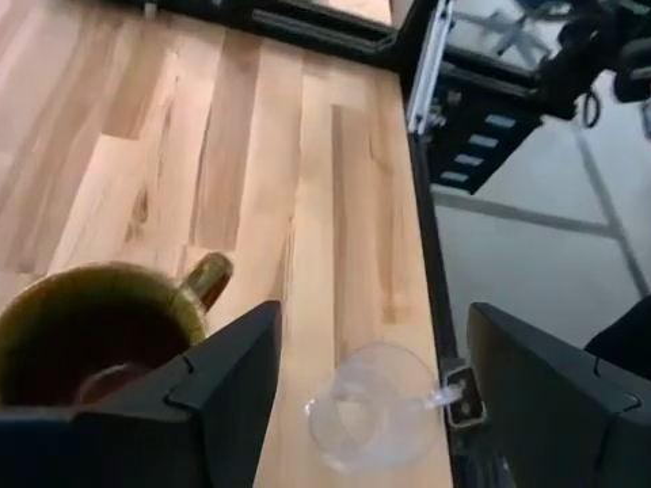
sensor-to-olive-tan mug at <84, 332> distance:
26 cm
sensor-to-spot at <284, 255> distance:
39 cm
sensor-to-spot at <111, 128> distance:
42 cm
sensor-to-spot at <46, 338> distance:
23 cm
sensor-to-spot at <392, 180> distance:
49 cm
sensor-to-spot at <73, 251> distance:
34 cm
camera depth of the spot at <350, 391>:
34 cm
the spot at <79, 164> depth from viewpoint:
39 cm
